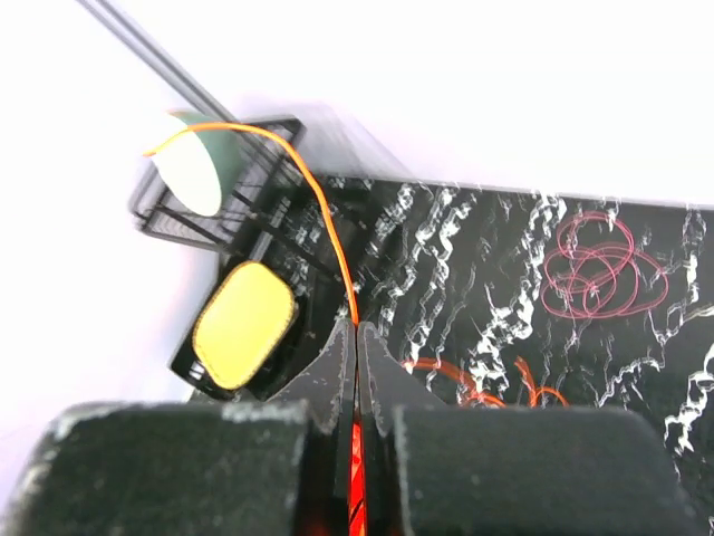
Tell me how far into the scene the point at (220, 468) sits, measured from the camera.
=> Roughly 3.4 cm
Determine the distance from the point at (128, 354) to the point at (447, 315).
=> Roughly 55.3 cm
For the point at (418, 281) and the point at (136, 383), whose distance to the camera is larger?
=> The point at (136, 383)
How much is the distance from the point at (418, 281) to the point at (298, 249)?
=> Roughly 19.2 cm
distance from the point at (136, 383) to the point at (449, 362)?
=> Roughly 55.9 cm
